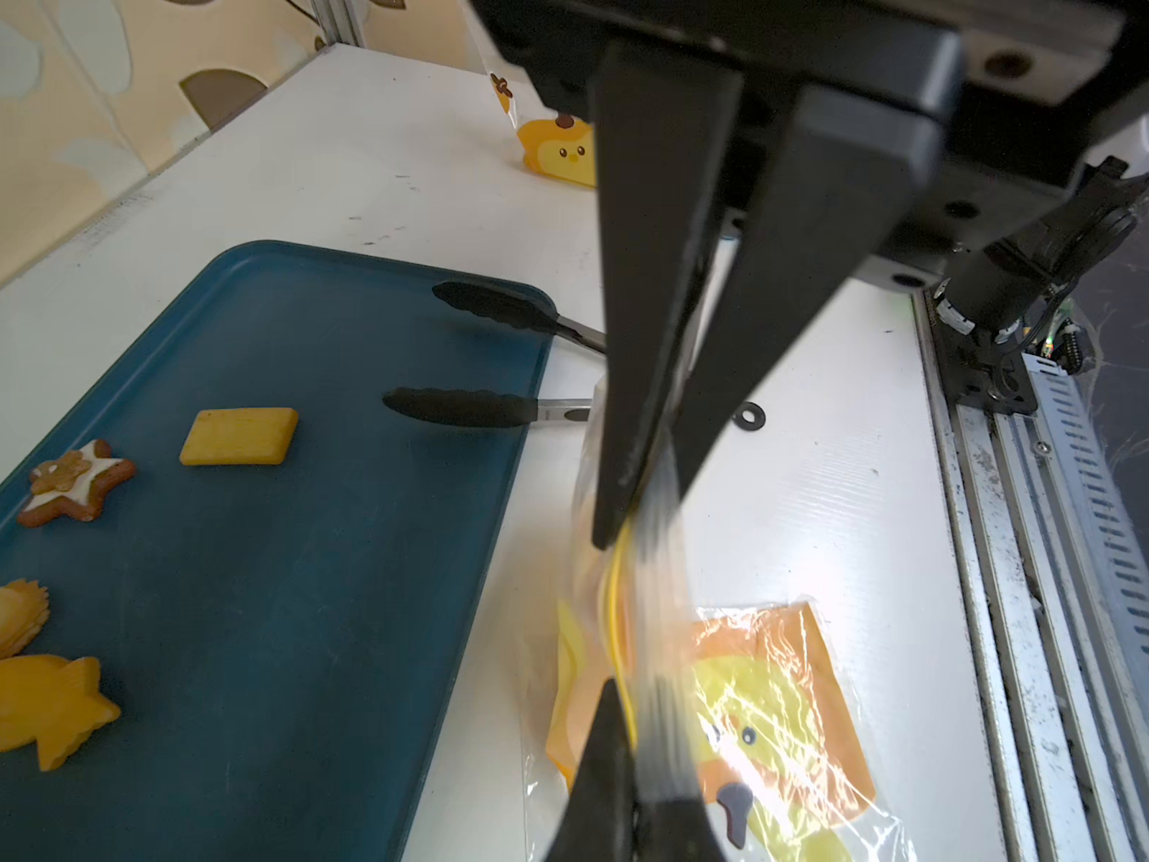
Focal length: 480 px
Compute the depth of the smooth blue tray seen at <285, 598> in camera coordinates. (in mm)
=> The depth is 254 mm.
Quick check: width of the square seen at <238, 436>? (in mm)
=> Roughly 35 mm.
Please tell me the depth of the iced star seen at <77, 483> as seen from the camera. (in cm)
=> It's 26.3 cm away.
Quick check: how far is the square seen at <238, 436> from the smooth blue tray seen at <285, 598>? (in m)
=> Approximately 0.102 m.
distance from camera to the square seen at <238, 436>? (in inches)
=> Close to 11.4 in.
